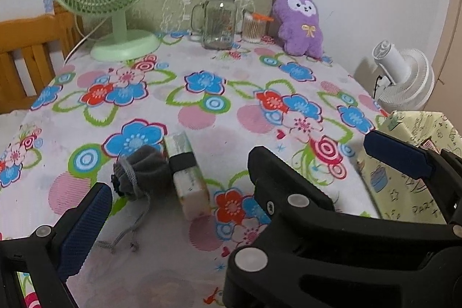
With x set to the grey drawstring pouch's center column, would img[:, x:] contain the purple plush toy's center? yes
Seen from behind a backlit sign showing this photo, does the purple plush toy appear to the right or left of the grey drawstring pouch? left
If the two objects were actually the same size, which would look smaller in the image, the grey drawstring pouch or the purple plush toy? the purple plush toy
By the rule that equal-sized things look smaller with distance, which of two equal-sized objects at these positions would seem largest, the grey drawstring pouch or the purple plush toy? the grey drawstring pouch
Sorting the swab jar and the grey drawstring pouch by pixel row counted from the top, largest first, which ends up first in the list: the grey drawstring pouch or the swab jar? the grey drawstring pouch
